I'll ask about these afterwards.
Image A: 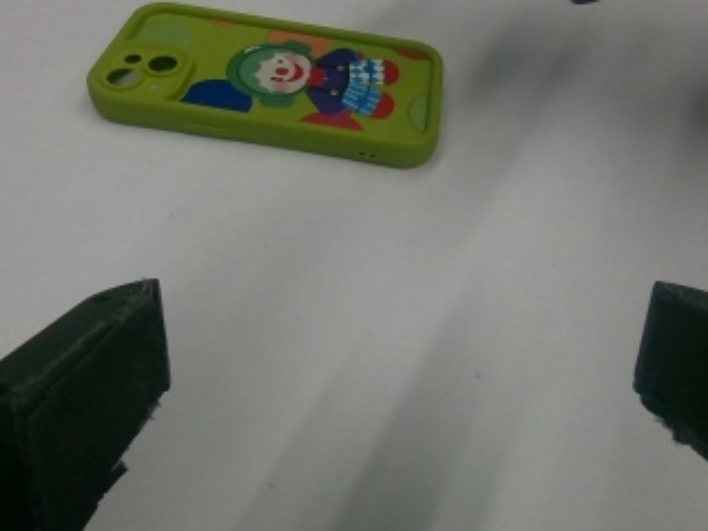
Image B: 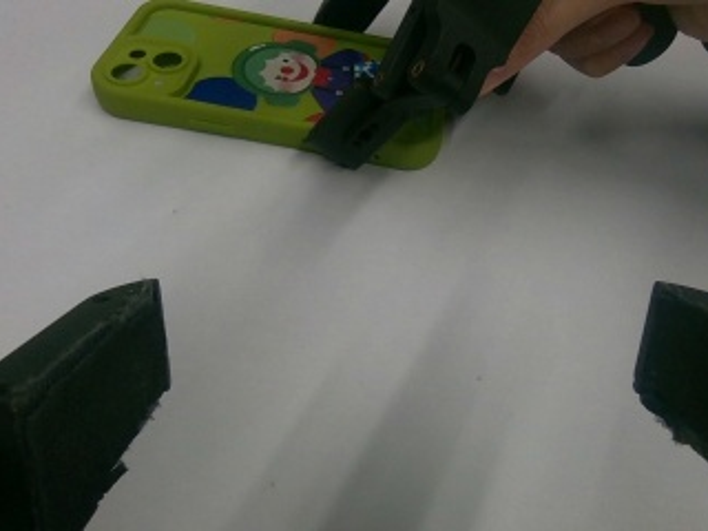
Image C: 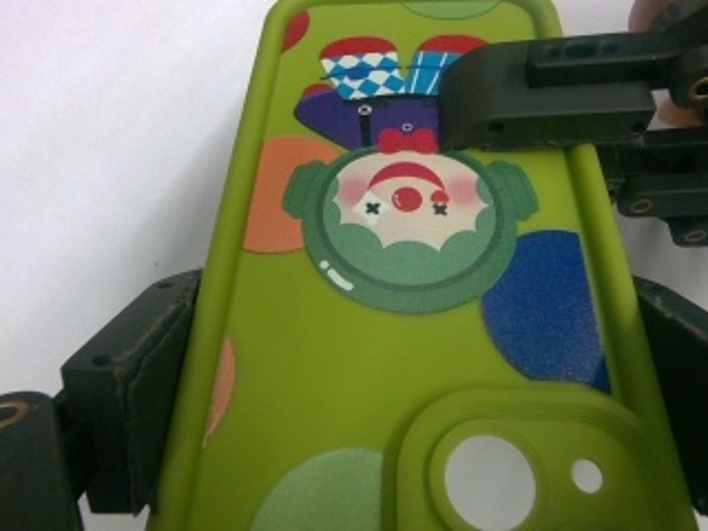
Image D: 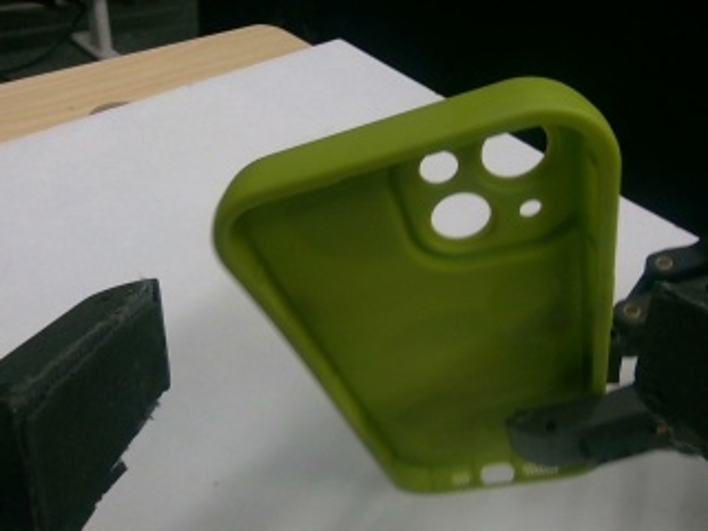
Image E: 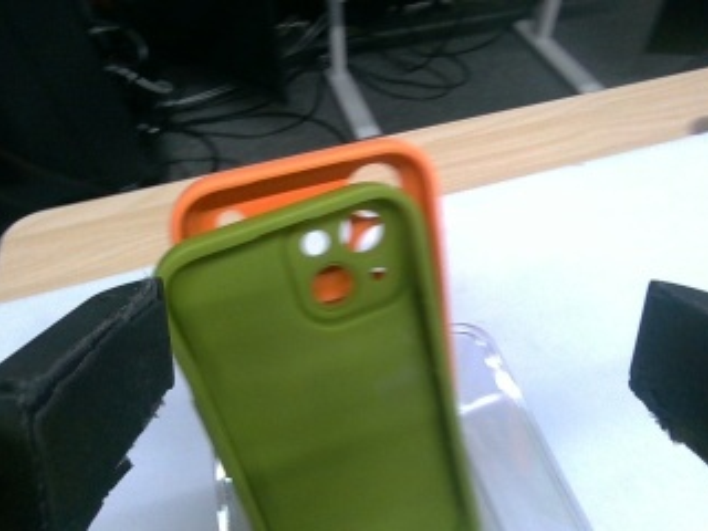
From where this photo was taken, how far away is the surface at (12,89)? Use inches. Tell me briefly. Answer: About 38.4 inches.
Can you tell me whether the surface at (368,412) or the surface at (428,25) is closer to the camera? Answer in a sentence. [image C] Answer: I'd say the surface at (368,412).
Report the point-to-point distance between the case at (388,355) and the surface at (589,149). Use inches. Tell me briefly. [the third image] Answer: Looks like 2.1 inches.
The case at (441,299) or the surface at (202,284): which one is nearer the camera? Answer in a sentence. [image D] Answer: The case at (441,299) sits closer.
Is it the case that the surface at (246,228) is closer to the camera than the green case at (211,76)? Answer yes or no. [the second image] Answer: yes
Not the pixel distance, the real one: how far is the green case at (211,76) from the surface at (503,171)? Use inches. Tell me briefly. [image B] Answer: Looks like 5.3 inches.
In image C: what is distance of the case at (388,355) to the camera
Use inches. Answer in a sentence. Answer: I'd say 2.8 inches.
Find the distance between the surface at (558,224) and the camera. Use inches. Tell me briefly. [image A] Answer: Depth: 7.6 inches.
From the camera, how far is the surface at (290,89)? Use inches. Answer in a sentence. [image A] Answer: Its depth is about 8.2 inches.
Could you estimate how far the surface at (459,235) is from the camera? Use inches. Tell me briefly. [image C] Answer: 3.2 inches from the camera.
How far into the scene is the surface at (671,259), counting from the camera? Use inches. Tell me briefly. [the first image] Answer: 7.4 inches from the camera.
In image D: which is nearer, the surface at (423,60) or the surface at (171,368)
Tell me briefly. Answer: The surface at (171,368), it seems.
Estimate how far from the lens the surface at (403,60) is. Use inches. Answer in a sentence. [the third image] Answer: I'd say 3.9 inches.
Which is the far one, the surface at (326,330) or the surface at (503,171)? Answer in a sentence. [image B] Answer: The surface at (503,171) sits farther back.
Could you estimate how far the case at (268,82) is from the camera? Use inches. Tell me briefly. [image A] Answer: Around 8.2 inches.
